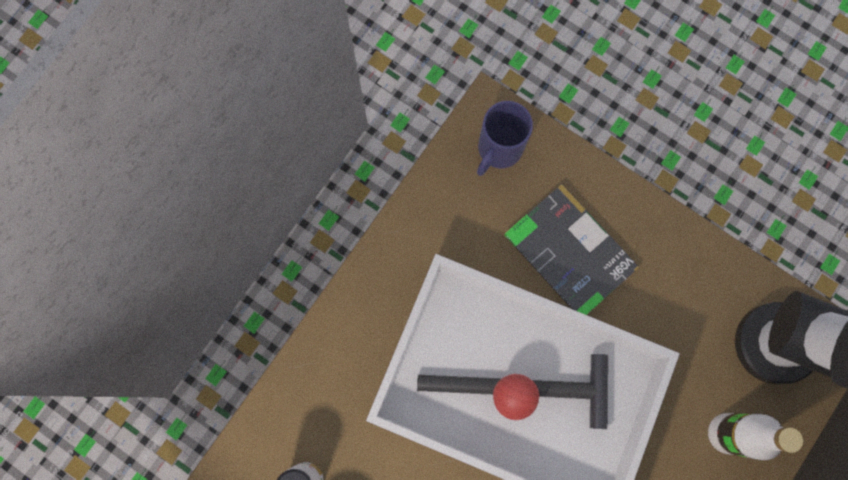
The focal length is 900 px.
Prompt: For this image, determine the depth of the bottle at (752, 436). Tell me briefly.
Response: 119 centimeters, roughly.

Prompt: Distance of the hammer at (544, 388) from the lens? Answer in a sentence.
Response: The hammer at (544, 388) sits about 133 centimeters away.

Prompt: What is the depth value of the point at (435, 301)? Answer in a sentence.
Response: The depth is 138 centimeters.

